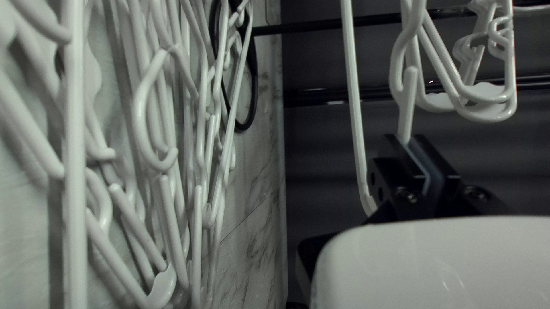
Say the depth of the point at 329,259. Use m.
The point at 329,259 sits about 0.071 meters away.
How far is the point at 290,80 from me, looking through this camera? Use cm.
Estimated at 83.0 centimeters.
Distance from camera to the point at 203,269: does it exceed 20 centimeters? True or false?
true
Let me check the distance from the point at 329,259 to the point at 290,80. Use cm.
It's about 79.5 centimeters.
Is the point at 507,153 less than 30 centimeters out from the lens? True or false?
false
